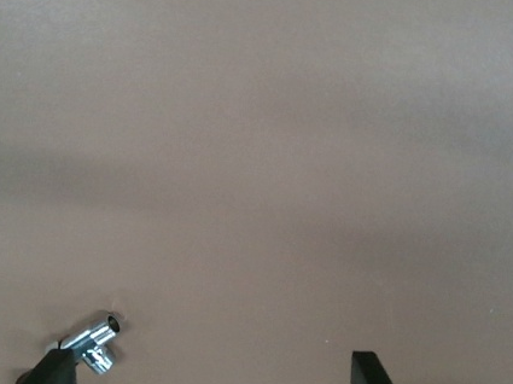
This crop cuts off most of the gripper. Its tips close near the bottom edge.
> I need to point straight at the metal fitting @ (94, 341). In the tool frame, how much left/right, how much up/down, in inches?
4.1 in to the left, then 2.5 in down
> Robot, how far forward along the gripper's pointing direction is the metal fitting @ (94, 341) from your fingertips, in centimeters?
18.8 cm
